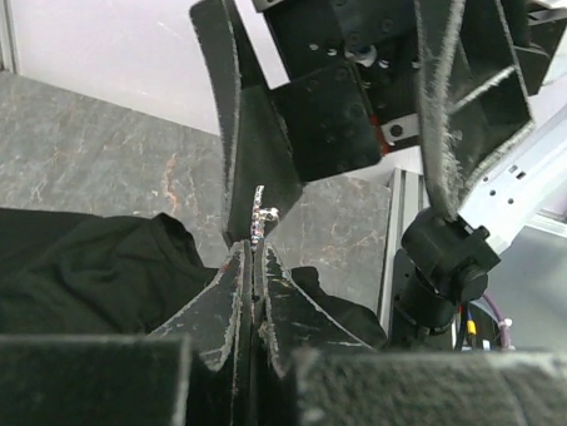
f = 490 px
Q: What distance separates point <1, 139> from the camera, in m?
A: about 0.680 metres
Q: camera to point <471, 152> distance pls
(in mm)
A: about 165 millimetres
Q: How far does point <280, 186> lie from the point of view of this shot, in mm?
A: about 221 millimetres
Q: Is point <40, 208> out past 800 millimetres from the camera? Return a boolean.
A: false
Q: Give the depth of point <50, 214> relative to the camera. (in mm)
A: about 583 millimetres
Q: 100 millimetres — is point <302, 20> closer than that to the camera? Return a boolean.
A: false
